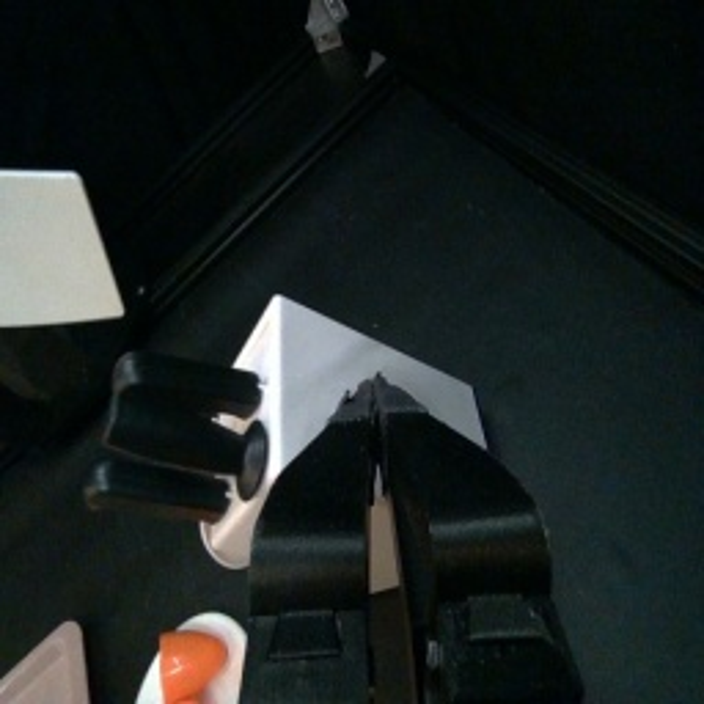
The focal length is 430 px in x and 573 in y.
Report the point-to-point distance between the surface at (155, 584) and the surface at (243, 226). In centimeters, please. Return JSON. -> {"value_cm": 28.9}
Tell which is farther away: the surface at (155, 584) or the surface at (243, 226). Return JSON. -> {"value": "surface at (243, 226)"}
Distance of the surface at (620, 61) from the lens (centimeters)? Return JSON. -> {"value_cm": 26.8}
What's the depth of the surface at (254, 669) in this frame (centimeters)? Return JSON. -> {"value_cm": 6.7}
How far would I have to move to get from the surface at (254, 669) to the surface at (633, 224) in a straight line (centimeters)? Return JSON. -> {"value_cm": 32.8}
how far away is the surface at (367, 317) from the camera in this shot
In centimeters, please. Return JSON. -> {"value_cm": 37.0}
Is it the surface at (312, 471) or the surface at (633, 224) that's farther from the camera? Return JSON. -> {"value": "surface at (633, 224)"}
